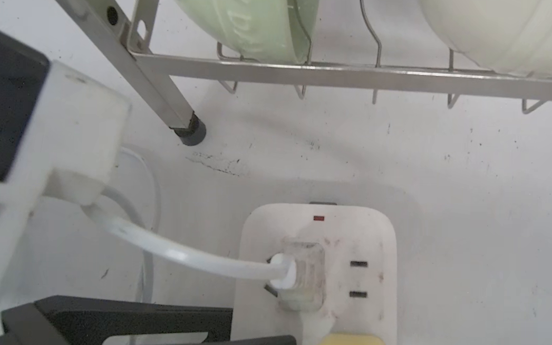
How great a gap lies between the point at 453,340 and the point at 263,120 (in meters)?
0.15

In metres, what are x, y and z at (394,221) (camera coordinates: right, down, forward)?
(0.067, 0.026, 0.194)

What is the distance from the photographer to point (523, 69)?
0.399 ft

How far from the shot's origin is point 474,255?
0.605 ft

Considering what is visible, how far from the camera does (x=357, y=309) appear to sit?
0.17 meters

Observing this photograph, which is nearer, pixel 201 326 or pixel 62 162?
pixel 62 162

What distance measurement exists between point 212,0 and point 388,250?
130mm

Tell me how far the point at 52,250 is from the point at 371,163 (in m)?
0.19

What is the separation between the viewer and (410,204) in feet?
0.64

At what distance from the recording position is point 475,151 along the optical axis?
0.20m

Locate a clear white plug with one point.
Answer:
(301, 274)

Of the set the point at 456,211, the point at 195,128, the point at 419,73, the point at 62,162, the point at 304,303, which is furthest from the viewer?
the point at 195,128

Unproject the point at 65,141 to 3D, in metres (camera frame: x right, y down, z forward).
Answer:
(-0.054, -0.007, 0.095)

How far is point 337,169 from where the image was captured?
0.678 ft

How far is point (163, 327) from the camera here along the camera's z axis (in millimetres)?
156

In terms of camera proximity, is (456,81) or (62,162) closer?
(62,162)

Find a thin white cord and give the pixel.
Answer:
(183, 258)

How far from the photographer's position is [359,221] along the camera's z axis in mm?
180

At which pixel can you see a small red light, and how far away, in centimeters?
(318, 218), 18.4 centimeters

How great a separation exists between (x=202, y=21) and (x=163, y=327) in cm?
11.9
